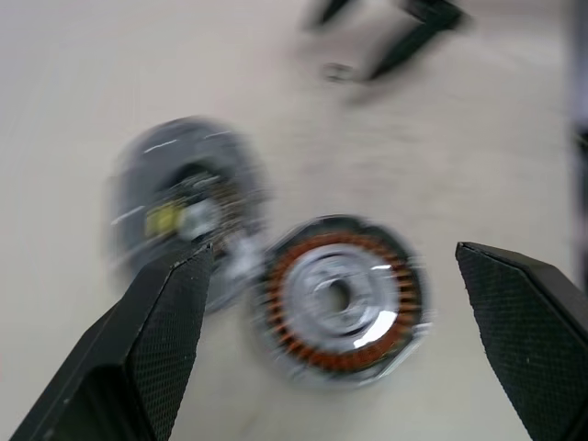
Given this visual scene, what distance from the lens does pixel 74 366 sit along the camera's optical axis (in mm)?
57

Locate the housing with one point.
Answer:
[340, 299]

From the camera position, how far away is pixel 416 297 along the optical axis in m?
0.19

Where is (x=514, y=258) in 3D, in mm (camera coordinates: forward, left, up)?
(80, -49, -8)

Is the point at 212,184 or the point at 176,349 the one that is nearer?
the point at 176,349

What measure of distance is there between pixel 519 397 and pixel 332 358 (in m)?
0.11

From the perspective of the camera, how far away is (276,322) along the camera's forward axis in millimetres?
189

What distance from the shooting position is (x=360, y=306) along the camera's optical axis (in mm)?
186

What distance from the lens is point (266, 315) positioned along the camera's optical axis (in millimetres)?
192

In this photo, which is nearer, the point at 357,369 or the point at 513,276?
the point at 513,276

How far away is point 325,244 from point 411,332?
0.207ft

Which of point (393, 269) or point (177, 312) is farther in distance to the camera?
point (393, 269)

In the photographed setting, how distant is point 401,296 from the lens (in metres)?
0.19

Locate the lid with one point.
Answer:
(187, 210)

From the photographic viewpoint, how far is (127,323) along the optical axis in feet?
0.20

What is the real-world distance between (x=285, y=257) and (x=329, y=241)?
1.04 inches

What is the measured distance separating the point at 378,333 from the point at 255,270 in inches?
2.84

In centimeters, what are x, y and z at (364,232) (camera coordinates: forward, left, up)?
(20.7, -4.0, -0.6)

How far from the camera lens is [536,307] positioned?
68mm
